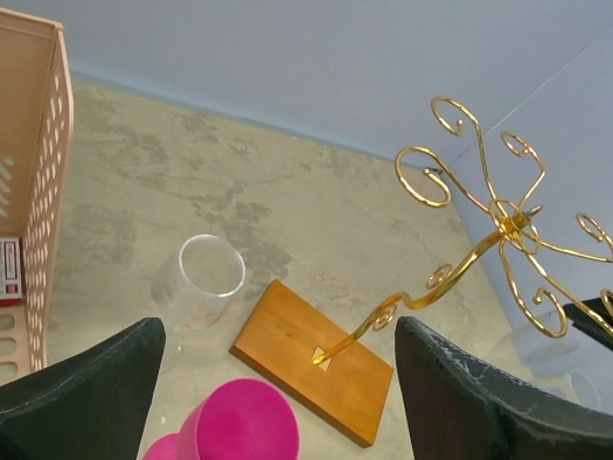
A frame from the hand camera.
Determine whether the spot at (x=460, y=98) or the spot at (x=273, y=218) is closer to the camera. the spot at (x=273, y=218)
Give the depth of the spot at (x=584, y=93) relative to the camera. about 34.4 in
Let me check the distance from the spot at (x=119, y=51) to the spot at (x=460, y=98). about 25.2 in
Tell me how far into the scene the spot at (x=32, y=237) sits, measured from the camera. about 15.6 in
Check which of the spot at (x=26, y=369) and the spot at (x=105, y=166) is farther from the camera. the spot at (x=105, y=166)
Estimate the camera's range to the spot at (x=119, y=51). about 26.3 in
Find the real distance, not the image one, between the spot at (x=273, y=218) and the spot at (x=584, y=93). about 25.8 in
